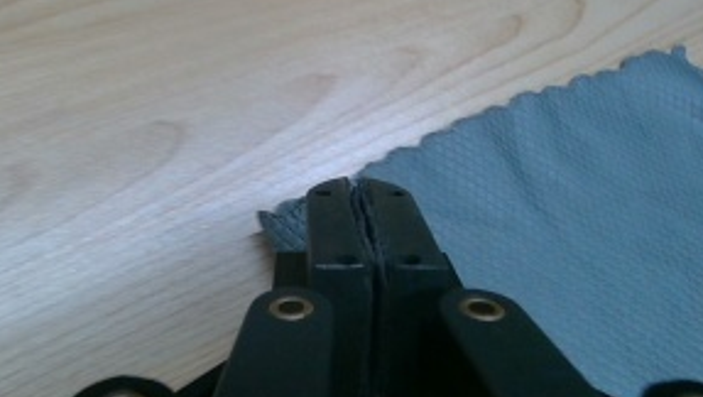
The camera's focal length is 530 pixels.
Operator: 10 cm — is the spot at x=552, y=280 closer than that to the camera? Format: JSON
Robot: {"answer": false}
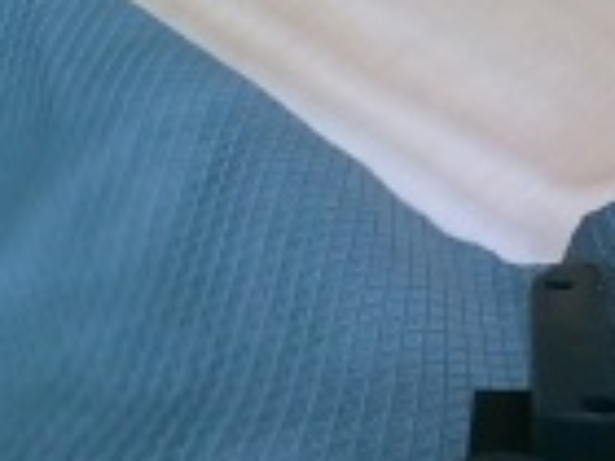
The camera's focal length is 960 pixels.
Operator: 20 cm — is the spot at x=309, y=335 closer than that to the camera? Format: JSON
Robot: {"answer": true}
